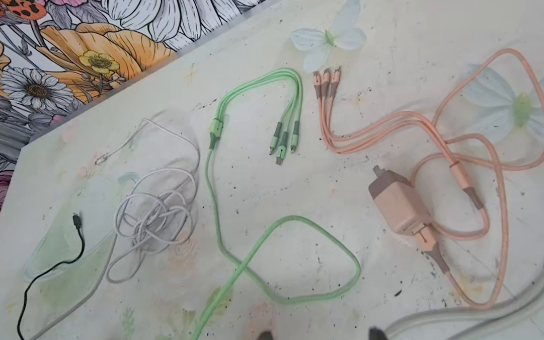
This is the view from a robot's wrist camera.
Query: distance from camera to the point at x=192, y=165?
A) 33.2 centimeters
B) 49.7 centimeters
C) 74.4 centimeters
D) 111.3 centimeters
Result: B
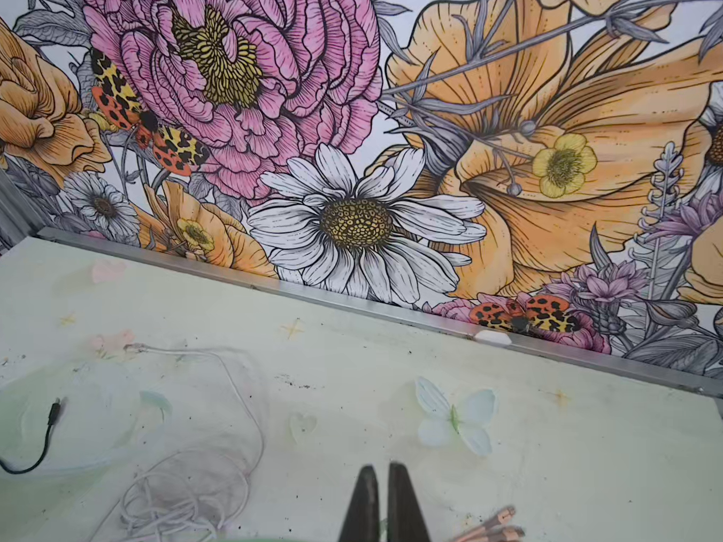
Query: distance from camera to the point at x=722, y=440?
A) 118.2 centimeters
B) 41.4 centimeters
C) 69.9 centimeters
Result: B
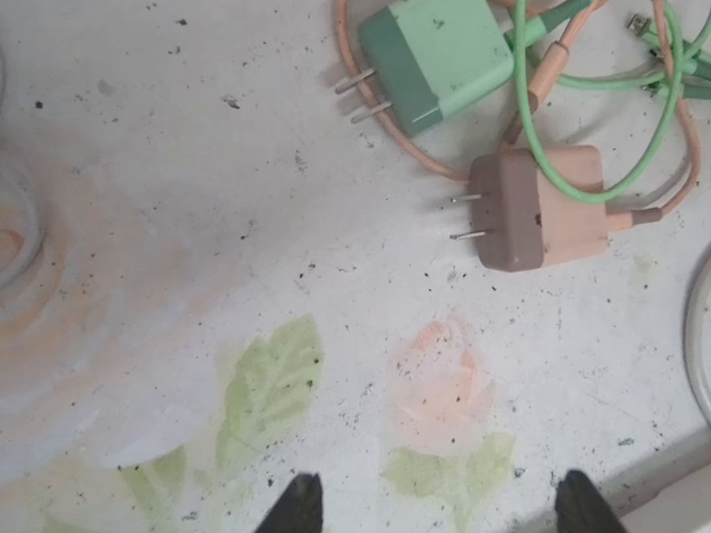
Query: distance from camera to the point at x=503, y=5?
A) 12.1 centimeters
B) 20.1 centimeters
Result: B
